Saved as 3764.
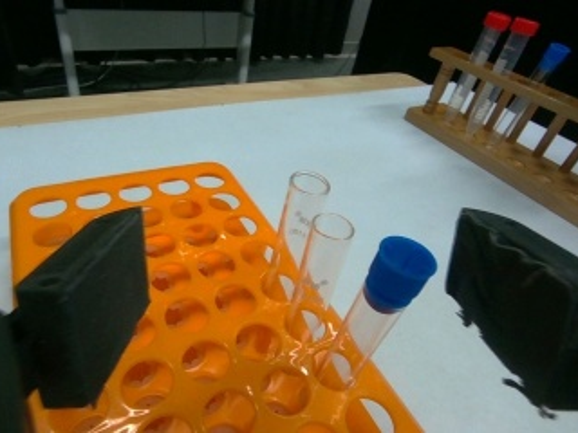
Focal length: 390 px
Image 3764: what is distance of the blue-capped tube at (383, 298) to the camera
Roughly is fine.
roughly 116 millimetres
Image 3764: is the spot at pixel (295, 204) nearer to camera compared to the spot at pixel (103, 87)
yes
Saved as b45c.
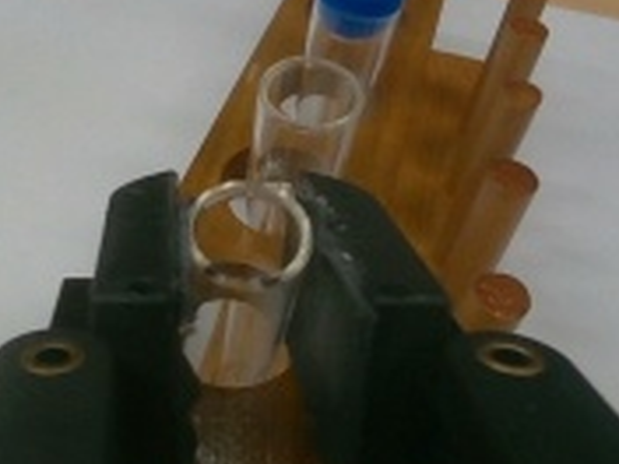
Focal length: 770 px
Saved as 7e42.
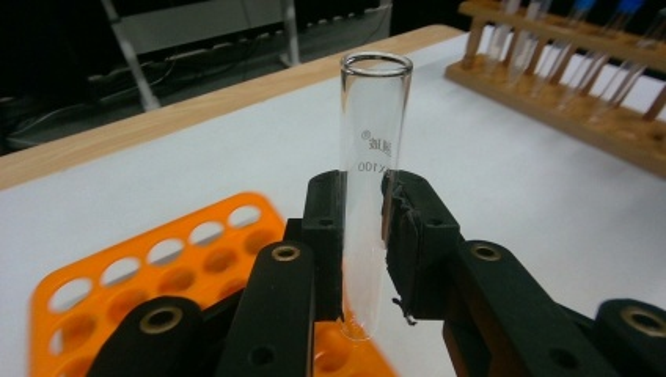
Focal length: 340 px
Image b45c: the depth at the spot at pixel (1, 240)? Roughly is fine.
roughly 223 millimetres
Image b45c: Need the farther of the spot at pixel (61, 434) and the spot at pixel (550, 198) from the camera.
the spot at pixel (550, 198)
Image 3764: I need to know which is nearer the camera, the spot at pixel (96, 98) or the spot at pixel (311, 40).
the spot at pixel (96, 98)
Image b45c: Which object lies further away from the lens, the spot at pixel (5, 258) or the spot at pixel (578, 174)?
the spot at pixel (578, 174)
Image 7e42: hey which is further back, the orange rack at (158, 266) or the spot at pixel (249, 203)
the spot at pixel (249, 203)
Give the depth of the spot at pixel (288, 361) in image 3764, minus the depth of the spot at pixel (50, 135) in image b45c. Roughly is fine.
-104 millimetres
